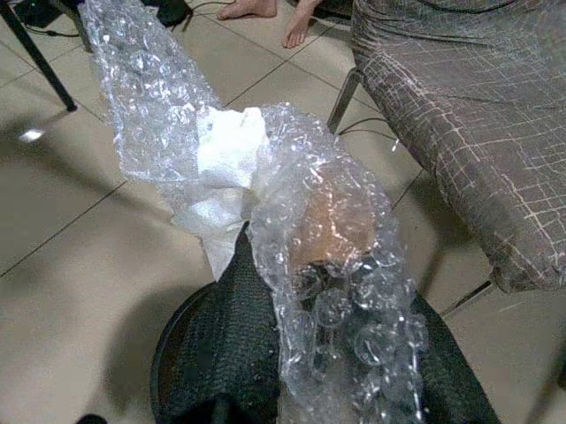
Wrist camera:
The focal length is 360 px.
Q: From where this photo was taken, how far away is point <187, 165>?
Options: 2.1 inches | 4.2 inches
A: 4.2 inches
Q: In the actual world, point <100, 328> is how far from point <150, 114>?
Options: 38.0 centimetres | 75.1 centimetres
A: 75.1 centimetres
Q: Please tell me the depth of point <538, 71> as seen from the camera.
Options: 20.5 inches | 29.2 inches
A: 20.5 inches
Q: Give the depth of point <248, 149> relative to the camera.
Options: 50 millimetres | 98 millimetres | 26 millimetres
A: 98 millimetres
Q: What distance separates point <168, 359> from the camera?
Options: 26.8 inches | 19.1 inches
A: 19.1 inches
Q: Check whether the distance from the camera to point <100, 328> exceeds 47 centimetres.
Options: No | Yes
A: Yes
